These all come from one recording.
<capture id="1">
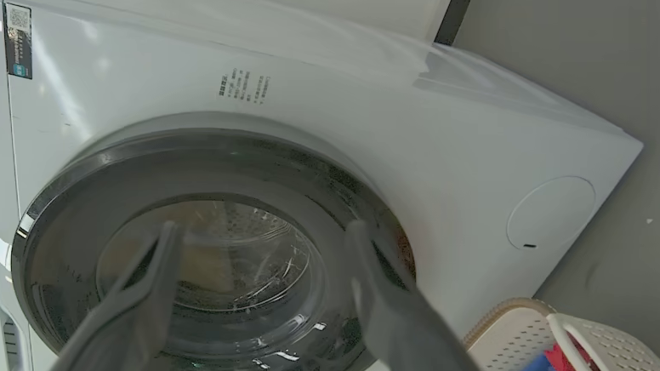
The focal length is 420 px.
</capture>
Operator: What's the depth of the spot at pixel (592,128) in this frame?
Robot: 52.3 centimeters.
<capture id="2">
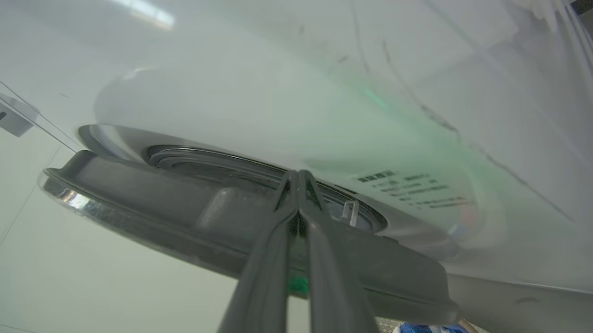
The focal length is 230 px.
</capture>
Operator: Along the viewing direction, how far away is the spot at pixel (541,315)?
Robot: 36.4 centimeters.
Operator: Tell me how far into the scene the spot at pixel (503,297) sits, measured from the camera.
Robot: 42.0 centimeters.
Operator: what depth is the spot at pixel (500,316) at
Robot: 41.5 centimeters.
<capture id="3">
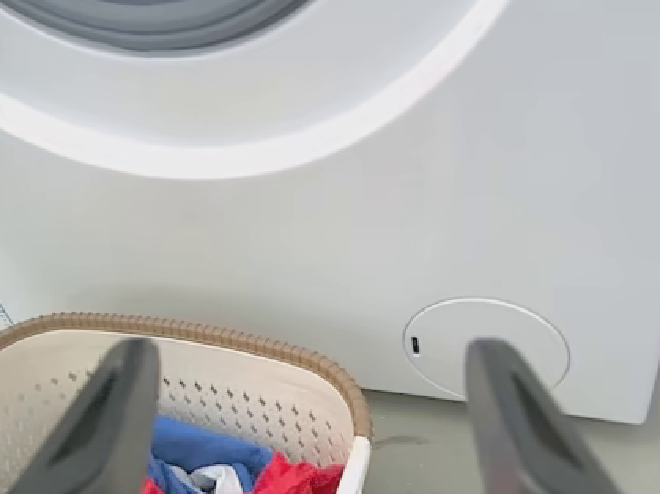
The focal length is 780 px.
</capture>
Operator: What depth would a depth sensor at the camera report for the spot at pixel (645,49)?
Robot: 37.8 centimeters.
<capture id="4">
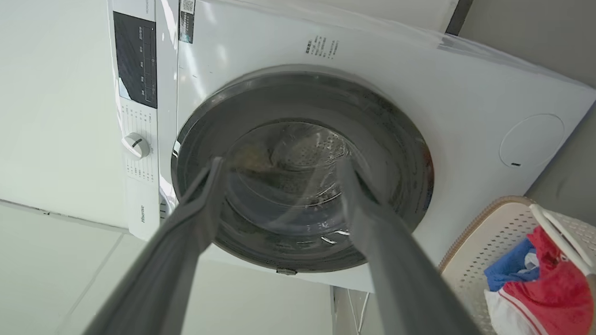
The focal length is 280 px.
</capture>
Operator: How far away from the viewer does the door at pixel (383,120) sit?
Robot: 44.0 centimeters.
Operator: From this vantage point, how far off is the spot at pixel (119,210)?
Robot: 148.7 centimeters.
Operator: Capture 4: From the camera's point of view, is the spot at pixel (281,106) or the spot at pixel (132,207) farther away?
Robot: The spot at pixel (132,207).
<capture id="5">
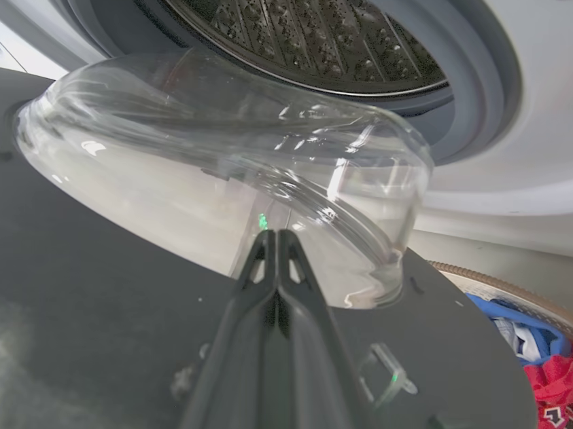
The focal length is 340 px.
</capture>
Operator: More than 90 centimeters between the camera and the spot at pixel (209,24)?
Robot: No.
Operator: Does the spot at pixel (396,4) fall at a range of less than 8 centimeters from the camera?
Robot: No.
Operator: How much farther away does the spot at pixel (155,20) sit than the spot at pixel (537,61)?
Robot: 16.8 centimeters.
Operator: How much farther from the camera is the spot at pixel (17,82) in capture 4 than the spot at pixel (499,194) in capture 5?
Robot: 76.9 centimeters.
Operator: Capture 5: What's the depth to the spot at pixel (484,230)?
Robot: 42.8 centimeters.
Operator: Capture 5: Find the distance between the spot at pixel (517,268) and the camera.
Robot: 50.6 centimeters.
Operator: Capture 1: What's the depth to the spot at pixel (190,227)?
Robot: 50.6 centimeters.
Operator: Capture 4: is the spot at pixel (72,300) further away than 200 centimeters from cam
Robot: No.
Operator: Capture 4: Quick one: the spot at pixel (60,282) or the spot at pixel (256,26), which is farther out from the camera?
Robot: The spot at pixel (60,282).
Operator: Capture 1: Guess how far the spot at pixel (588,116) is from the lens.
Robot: 57.8 centimeters.
